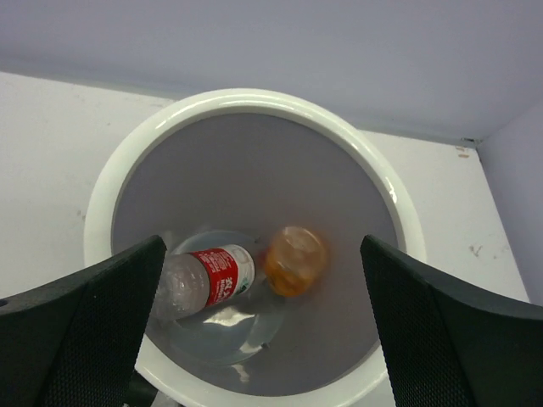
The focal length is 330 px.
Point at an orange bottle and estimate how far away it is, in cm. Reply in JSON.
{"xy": [294, 259], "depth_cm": 38.0}
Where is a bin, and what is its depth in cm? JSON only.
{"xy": [254, 102], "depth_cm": 28.7}
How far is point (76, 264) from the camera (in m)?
0.440
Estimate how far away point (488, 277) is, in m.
0.629
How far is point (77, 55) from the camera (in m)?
0.538
